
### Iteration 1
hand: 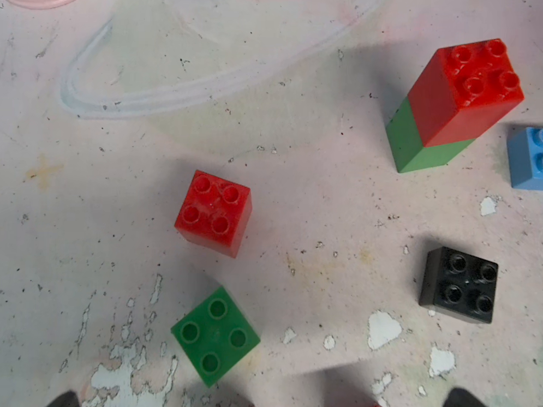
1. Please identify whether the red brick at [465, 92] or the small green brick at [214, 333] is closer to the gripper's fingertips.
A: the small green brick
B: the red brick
A: the small green brick

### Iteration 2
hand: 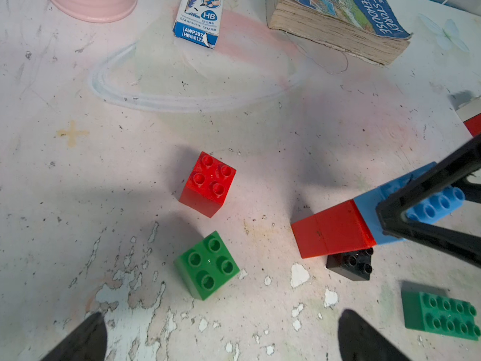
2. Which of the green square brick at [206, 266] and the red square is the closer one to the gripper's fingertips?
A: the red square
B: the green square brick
B: the green square brick
